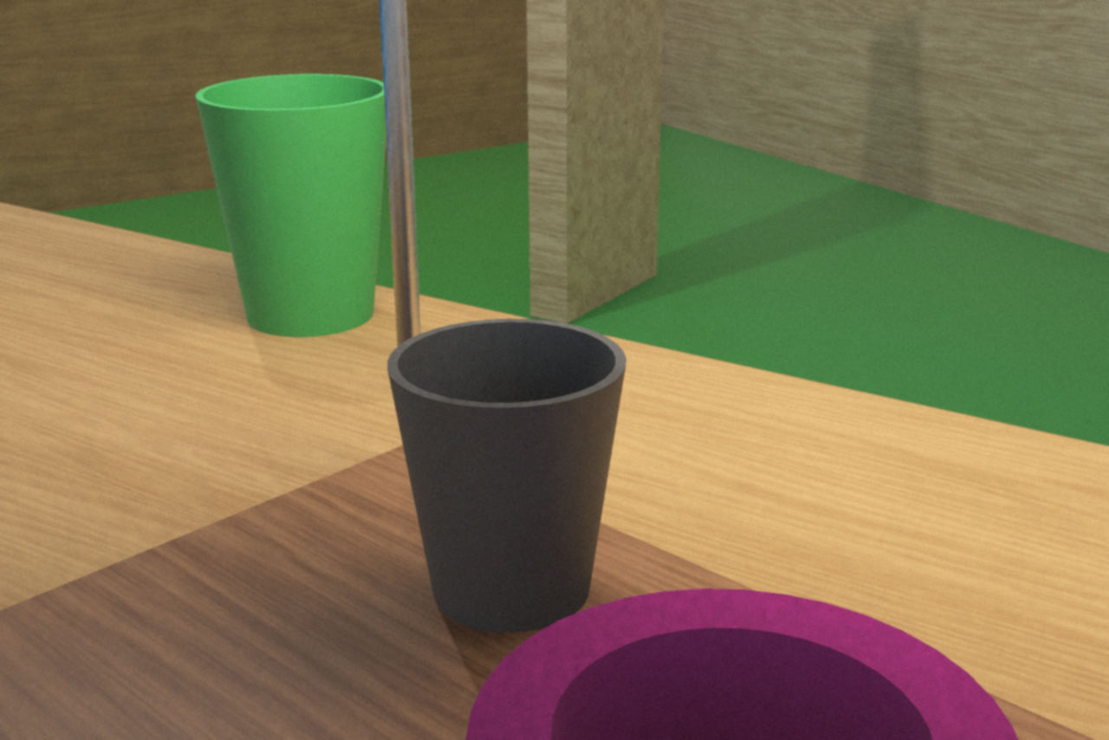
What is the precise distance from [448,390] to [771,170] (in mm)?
3371

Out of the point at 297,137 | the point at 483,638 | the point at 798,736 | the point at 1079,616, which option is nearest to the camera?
the point at 798,736

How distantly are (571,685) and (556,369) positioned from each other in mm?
142

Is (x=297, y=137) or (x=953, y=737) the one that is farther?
(x=297, y=137)

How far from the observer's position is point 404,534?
0.45 m

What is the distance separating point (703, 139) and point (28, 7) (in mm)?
1870

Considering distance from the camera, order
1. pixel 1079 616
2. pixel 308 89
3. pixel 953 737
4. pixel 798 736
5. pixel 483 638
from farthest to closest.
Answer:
1. pixel 308 89
2. pixel 1079 616
3. pixel 483 638
4. pixel 798 736
5. pixel 953 737

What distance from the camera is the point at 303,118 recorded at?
605mm

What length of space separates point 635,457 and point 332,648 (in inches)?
7.05

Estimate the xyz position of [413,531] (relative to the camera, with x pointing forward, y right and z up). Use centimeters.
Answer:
(45.0, -4.6, -5.3)

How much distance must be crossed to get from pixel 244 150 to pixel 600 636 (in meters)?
0.38

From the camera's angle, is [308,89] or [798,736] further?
[308,89]

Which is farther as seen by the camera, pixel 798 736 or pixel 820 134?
pixel 820 134

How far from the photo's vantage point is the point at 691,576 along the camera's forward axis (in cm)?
42.3

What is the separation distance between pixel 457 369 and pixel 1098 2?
9.299 ft

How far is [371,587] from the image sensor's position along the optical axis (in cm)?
41.8

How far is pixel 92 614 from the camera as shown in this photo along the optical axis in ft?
1.33

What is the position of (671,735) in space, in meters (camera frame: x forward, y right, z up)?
(0.319, 0.027, -0.085)

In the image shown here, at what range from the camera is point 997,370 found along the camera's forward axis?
93.07 inches

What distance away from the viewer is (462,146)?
3.90 metres

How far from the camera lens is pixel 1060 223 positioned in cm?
307.4

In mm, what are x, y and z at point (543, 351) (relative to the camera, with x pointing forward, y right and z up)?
(417, -3, 6)

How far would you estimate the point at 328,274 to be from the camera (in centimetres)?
64.4
